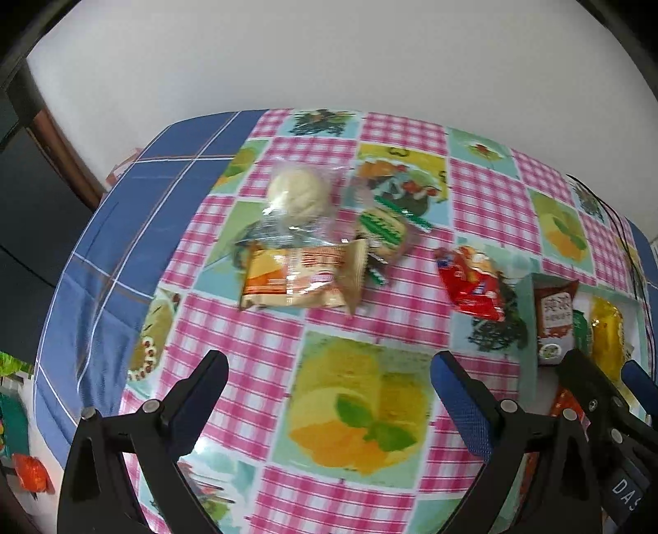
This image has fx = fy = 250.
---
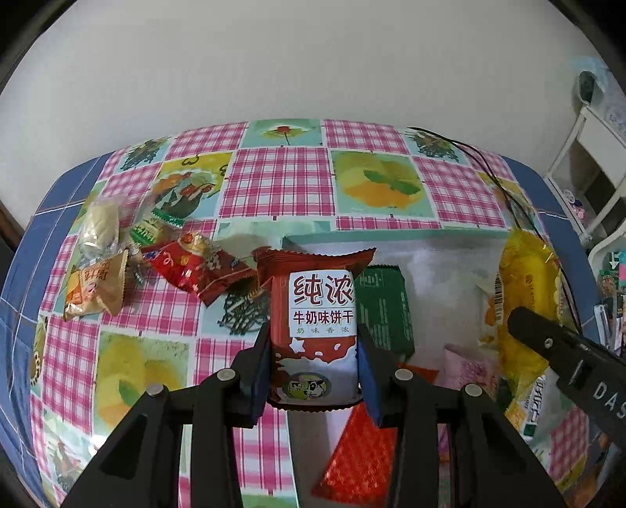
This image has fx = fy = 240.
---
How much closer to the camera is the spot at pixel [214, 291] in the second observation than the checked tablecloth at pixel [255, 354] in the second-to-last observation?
4 cm
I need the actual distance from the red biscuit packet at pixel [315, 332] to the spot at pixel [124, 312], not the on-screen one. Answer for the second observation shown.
approximately 20 cm
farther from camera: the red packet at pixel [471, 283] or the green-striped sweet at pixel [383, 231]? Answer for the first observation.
the green-striped sweet
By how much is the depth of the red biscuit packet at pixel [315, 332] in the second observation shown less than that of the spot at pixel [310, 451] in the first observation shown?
6 cm
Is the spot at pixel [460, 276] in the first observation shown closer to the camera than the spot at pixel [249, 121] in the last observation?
yes
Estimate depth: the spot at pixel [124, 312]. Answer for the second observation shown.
approximately 18 cm
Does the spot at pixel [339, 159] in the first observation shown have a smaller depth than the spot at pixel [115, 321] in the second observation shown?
no
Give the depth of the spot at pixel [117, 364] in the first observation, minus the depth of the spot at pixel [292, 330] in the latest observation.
9 cm
